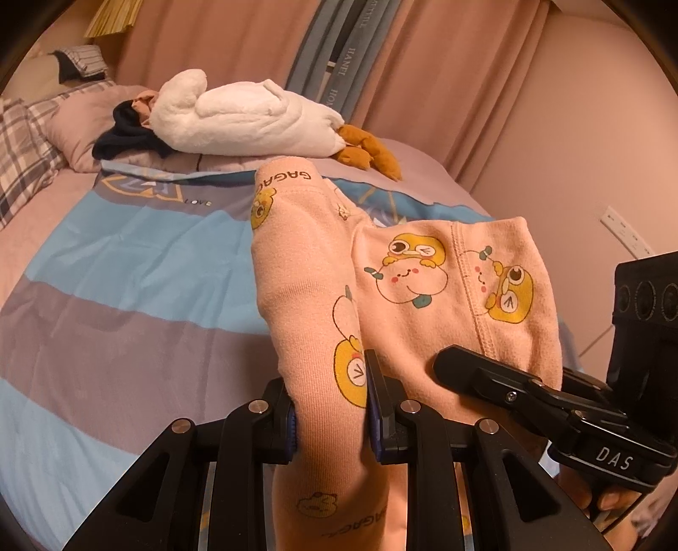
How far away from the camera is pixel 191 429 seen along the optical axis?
0.198 feet

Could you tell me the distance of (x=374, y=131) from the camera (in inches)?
51.25

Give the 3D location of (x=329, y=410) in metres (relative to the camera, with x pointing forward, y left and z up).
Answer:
(0.073, 0.003, -0.037)

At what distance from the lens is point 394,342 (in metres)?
0.12

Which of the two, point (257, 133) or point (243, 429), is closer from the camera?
point (243, 429)

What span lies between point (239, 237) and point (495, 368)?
0.40 meters

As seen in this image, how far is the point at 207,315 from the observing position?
0.28 meters

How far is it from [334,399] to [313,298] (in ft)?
0.11

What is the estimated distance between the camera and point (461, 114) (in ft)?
3.65

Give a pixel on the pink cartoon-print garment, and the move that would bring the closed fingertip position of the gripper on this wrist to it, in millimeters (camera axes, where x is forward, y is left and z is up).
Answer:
(428,293), offset (0, -47, 32)

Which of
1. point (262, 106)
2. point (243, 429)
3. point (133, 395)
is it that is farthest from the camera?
point (262, 106)

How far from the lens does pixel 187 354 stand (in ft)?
0.78

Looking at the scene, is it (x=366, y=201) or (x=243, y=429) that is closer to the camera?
(x=243, y=429)

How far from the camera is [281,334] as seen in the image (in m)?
0.09

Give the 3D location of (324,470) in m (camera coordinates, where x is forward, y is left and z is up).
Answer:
(0.068, 0.005, -0.058)

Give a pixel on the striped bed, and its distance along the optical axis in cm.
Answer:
(127,271), 26.9 cm

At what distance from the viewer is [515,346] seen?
0.11 m

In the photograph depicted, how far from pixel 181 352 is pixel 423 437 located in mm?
261

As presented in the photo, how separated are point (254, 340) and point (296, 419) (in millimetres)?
229
